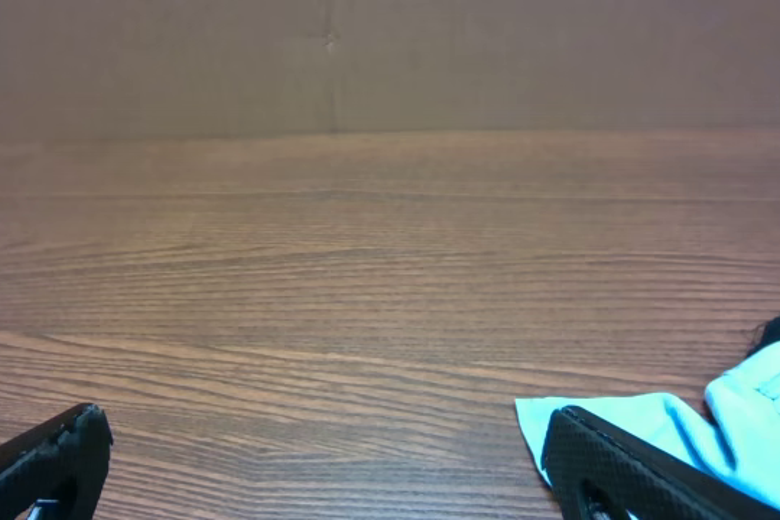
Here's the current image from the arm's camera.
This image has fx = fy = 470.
Q1. How far left/right must the TCP travel to sit in line with the sky-blue cloth at column 650, row 425?
[A] right by 174 mm
[B] left by 174 mm
A1. [A] right by 174 mm

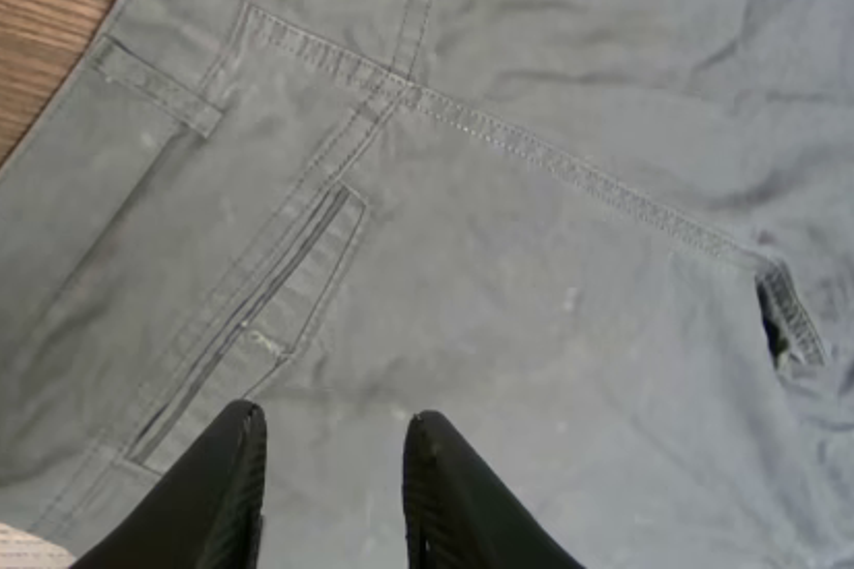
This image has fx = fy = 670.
Q2. How far left/right must the TCP travel to sit in line with the cloth at column 565, row 94?
[A] right by 97 mm
[B] left by 97 mm
A2. [A] right by 97 mm

